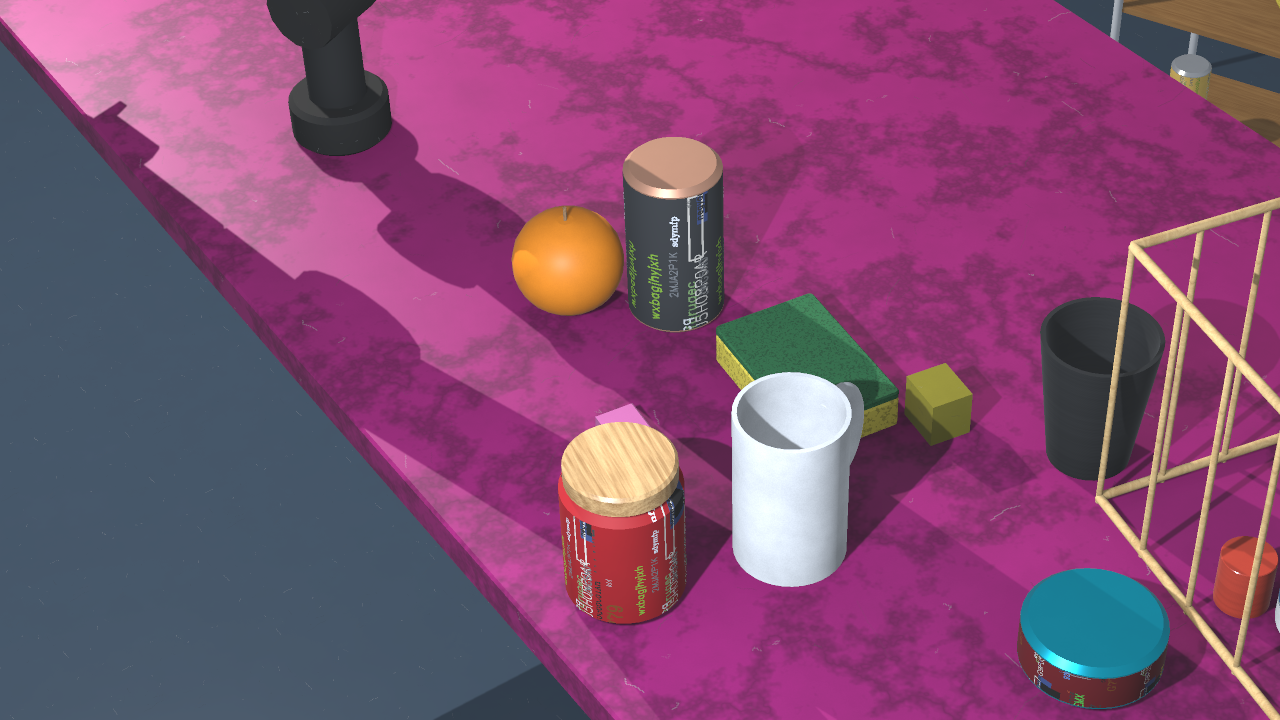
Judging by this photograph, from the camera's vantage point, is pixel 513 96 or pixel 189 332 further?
pixel 189 332

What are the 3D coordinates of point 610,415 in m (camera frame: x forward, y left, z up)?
(1.538, 0.019, -0.036)

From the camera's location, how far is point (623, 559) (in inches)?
54.24

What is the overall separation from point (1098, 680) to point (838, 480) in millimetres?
188

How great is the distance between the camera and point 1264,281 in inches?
64.65

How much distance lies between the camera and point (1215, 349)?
1.591 meters

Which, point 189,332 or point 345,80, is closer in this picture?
point 345,80

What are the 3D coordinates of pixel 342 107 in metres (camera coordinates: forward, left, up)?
(1.771, 0.221, 0.188)

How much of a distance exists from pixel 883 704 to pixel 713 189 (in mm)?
371

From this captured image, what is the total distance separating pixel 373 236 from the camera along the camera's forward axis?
171.1cm

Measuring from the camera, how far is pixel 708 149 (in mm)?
1572

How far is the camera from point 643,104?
1823 mm

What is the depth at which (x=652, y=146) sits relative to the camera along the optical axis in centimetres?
157.6

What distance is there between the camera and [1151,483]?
1.408 meters

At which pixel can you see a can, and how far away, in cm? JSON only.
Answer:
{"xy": [1093, 638], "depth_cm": 135.5}

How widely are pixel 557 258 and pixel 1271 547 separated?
499mm

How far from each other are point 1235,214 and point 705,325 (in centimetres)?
39.8

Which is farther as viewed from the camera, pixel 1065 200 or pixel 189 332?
pixel 189 332
